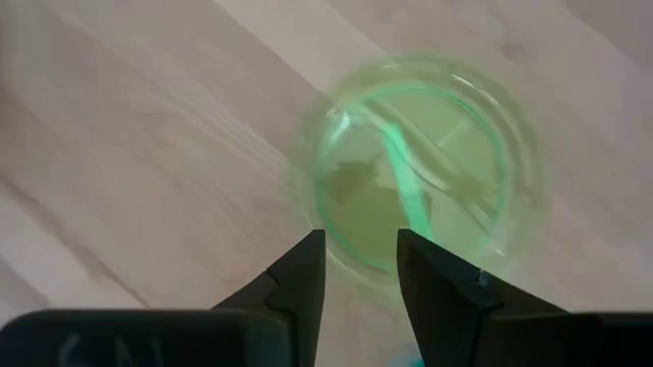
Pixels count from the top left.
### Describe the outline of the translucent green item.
It has a round outline.

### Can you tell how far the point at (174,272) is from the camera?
About 8.6 inches

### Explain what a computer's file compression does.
It encodes data in fewer bits so that files take up less storage space.

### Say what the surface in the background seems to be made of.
Wood or wood-look material

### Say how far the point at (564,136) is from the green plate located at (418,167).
About 3.5 inches

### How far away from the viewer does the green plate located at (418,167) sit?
About 8.1 inches

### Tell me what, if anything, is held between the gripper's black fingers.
The gripper doesn't appear to be holding anything between its fingers.

